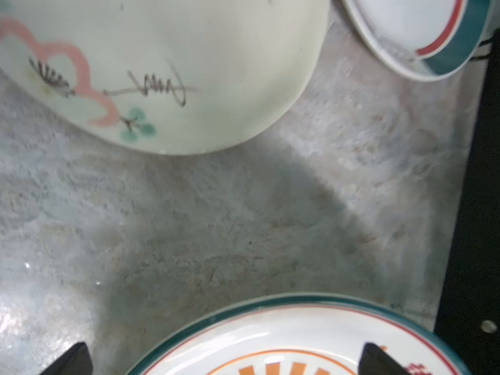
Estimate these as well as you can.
**How far should I advance the hand so its fingertips are level with the teal-rimmed white plate at (x=435, y=4)?
1) 0.225 m
2) 0.355 m
3) 0.142 m**
1

**How far must the end effector travel sideways and vertically to aim directly at the teal-rimmed white plate at (x=435, y=4)?
1) 0.184 m right / 0.116 m up
2) 0.184 m right / 0.116 m down
3) 0.184 m left / 0.116 m down
4) 0.184 m left / 0.116 m up**
1

